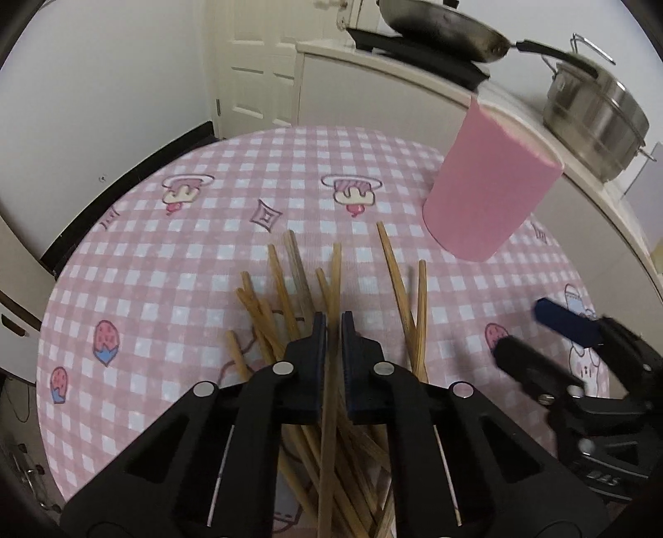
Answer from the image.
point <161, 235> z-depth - 163mm
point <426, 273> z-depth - 173mm
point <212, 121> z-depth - 1342mm
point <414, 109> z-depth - 362mm
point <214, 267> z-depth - 156mm
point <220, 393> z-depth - 64mm
